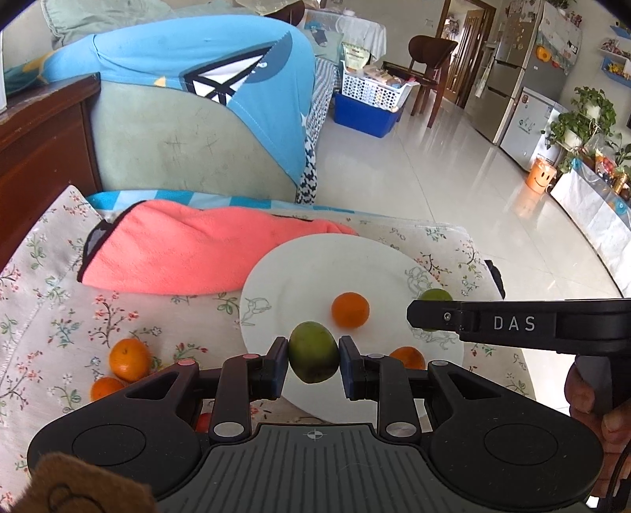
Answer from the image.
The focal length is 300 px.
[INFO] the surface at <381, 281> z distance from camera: 30 centimetres
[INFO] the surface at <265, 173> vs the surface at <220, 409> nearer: the surface at <220, 409>
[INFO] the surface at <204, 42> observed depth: 24 centimetres
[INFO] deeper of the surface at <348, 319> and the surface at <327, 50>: the surface at <327, 50>
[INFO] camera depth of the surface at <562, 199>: 166 centimetres
